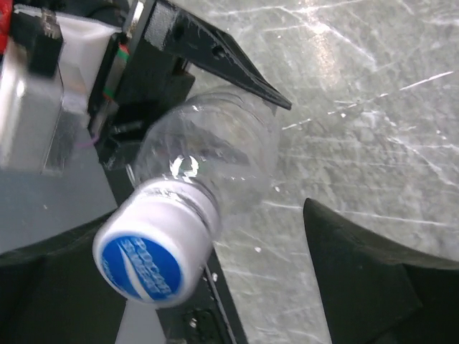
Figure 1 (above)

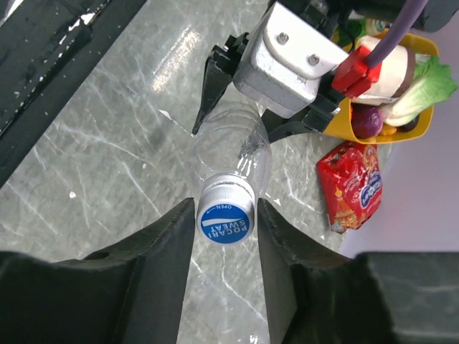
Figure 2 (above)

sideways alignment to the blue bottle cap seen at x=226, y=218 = right 0.001 m
